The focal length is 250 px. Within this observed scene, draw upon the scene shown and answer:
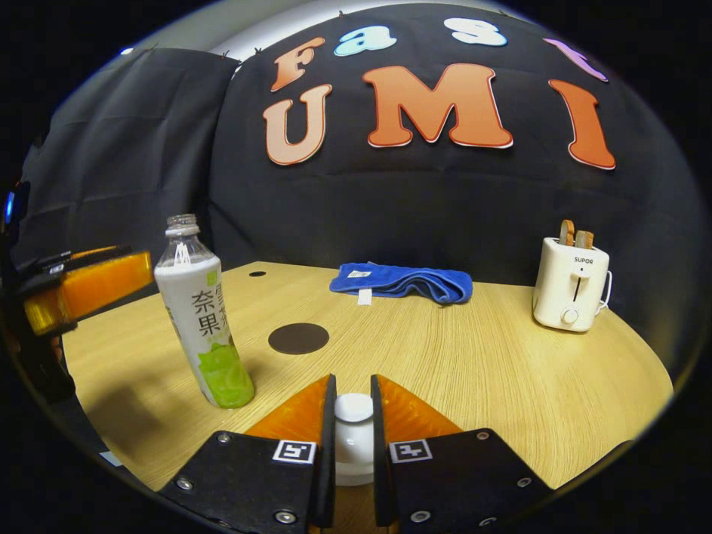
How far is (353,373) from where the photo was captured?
0.829 ft

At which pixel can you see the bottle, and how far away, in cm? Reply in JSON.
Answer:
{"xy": [202, 326], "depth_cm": 14.9}

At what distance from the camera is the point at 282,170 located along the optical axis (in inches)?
26.10

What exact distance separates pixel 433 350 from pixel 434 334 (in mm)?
47

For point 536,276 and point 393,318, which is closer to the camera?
point 393,318

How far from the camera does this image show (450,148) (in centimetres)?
44.1

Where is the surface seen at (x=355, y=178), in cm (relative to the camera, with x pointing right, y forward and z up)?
(-0.1, 57.8, 25.8)

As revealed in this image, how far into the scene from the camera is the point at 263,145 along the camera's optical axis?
668mm

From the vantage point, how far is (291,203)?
0.689 metres

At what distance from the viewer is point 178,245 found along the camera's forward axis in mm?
139

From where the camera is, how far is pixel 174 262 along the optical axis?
0.133 meters

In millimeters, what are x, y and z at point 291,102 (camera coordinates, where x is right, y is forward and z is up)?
(-200, 571, 602)

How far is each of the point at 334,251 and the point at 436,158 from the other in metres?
0.401

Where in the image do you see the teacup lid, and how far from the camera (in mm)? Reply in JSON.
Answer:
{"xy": [354, 406], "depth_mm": 108}

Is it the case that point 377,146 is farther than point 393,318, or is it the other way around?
point 377,146

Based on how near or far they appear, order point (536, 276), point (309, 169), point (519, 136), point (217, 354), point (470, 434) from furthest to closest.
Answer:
point (309, 169), point (536, 276), point (519, 136), point (217, 354), point (470, 434)

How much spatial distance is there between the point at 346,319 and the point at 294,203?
463mm

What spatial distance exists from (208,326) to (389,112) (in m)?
0.611

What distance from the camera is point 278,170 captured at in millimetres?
671

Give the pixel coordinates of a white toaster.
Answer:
(571, 285)

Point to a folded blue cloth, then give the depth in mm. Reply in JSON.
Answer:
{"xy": [402, 282], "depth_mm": 498}
